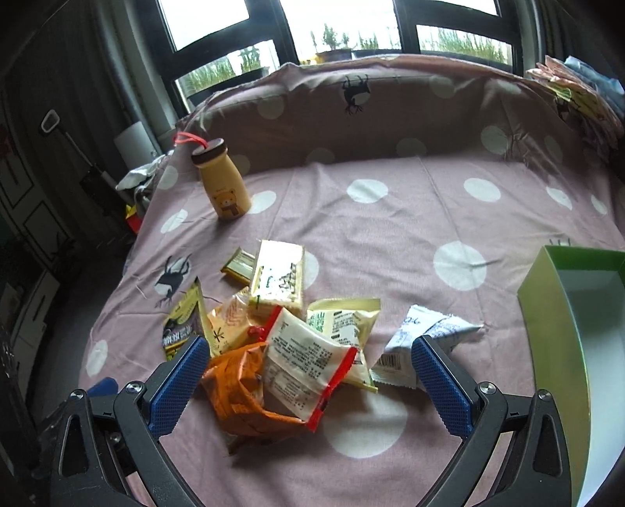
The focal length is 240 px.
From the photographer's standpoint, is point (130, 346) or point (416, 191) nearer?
point (130, 346)

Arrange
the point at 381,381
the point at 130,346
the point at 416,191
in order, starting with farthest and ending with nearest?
the point at 416,191
the point at 130,346
the point at 381,381

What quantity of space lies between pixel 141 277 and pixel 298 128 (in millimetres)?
441

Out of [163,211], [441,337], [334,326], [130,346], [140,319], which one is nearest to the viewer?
[441,337]

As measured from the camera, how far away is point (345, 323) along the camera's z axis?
0.195 metres

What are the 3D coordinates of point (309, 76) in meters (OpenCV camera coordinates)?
(-0.002, -0.448, 0.437)

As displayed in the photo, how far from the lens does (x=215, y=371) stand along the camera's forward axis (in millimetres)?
166

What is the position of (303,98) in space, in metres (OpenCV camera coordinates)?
(-0.016, -0.371, 0.437)

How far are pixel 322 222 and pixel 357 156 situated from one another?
22.3cm

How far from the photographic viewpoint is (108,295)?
3.398ft

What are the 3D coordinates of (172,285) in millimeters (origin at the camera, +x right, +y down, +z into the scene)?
(-208, 28, 321)

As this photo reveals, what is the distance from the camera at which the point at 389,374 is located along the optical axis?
0.172m

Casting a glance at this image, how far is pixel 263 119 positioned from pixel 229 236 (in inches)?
12.32

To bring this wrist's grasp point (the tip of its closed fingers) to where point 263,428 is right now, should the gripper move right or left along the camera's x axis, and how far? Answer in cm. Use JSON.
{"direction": "left", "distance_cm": 3.5}

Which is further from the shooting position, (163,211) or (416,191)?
(163,211)

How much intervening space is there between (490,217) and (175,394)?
38.0 cm

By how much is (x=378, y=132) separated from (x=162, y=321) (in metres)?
0.527

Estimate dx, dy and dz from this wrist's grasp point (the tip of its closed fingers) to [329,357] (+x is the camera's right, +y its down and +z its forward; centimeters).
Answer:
(1.2, 2.8, 3.5)

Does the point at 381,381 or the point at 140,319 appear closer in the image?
the point at 381,381

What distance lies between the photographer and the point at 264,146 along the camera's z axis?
505 millimetres

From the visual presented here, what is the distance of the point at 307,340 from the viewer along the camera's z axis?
179mm

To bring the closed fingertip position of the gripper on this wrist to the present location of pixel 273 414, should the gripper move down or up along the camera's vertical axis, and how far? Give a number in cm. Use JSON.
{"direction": "down", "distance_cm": 6.7}

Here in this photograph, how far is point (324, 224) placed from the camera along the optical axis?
0.331 meters

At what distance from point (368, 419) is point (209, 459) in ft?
0.489

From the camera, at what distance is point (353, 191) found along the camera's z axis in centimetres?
36.9

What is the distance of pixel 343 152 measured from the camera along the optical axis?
0.478m

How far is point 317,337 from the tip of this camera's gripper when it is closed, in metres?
0.050
